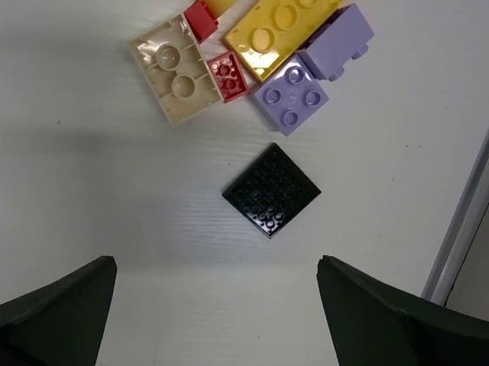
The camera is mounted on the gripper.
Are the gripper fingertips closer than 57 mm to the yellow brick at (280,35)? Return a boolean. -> false
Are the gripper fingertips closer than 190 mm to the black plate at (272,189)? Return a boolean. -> true
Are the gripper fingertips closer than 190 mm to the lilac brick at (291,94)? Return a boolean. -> true
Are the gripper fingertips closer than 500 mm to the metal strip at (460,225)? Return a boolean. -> true
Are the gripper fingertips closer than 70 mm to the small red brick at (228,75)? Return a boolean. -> false
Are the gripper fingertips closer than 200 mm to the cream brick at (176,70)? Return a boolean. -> true
